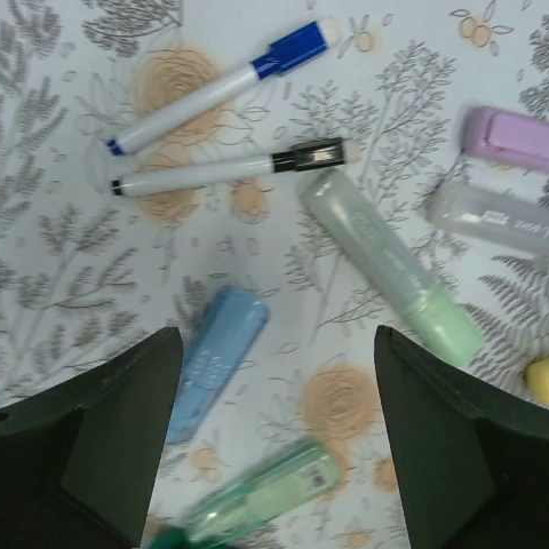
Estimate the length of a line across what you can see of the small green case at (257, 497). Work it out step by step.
Actual size: about 2.7 cm
Edge pixels: (244, 472), (269, 520)
Size in the image = sqrt((269 - 244)^2 + (520 - 472)^2) = 54 px
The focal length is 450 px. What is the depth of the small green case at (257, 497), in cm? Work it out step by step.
Distance = focal length * actual size / size in the image = 450 * 2.7 / 54 = 22.5 cm
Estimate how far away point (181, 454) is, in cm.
23.2
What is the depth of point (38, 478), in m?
0.06
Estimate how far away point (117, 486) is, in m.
0.09
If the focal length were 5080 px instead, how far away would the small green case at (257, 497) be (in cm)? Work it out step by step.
Distance = focal length * actual size / size in the image = 5080 * 2.7 / 54 = 254.0 cm
